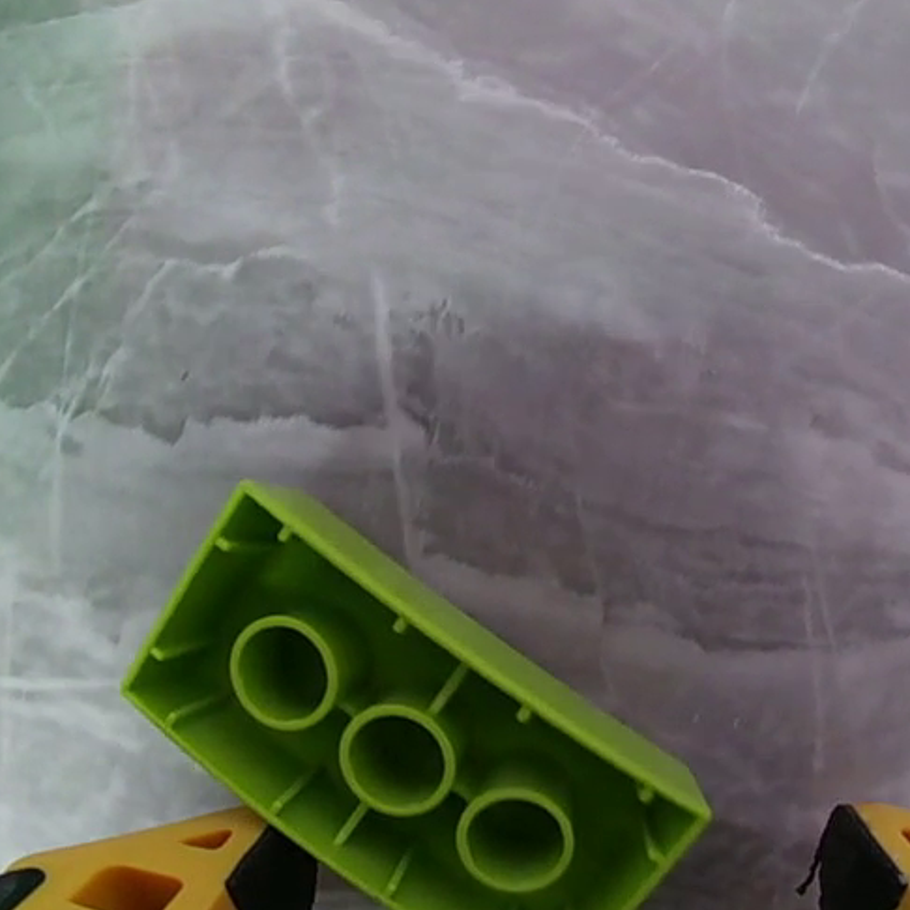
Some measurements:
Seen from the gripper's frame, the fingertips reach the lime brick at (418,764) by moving 0.7 in left, 0.5 in up and 0.1 in forward.
